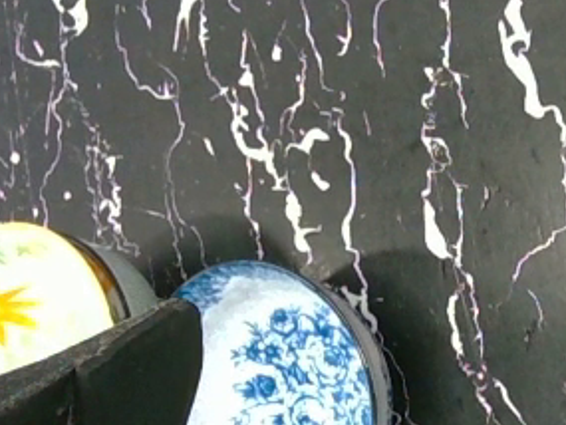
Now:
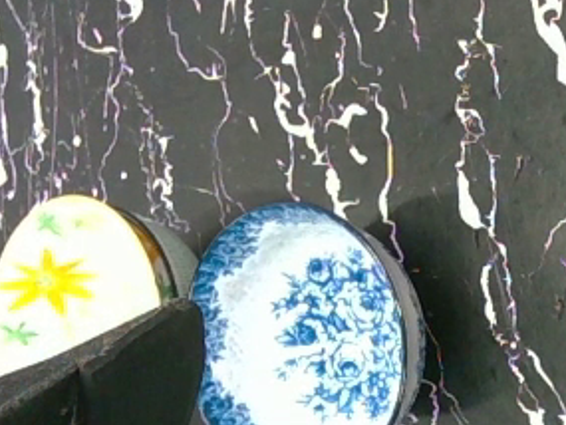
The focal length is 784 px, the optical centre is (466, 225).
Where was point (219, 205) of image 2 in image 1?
[172, 229]
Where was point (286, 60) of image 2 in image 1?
[244, 81]
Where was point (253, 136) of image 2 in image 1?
[208, 158]
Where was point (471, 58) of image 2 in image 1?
[438, 86]
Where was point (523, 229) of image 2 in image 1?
[490, 260]
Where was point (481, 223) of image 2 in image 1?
[448, 253]
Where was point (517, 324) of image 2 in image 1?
[484, 355]
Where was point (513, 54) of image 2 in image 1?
[480, 84]
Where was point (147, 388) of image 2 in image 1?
on the gripper
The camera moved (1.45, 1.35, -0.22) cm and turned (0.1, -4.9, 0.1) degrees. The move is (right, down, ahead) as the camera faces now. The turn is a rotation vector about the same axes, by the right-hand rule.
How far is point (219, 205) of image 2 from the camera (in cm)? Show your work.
Same point in image 1: (172, 229)
Lens distortion: small
Without the rotation = (172, 229) rotated by (-0.1, 4.9, -0.1) degrees = (246, 231)
Disparity in x = 246 - 219 = 27 px
Pixels from centre = 246 - 466 = -220 px
Depth = (focal length × move right - pixels from centre × move ahead) / disparity = (784 × 1.45 - (-220) × (-0.22)) / 27 = (1136.8 - 48.4) / 27 = 1088.4 / 27 = 40.3 cm
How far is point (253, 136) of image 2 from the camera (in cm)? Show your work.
Same point in image 1: (208, 158)
Lens distortion: small
Without the rotation = (208, 158) rotated by (-0.1, 4.9, -0.1) degrees = (280, 161)
Disparity in x = 280 - 253 = 27 px
Pixels from centre = 280 - 466 = -186 px
Depth = (focal length × move right - pixels from centre × move ahead) / disparity = (784 × 1.45 - (-186) × (-0.22)) / 27 = (1136.8 - 40.92) / 27 = 1095.88 / 27 = 40.6 cm
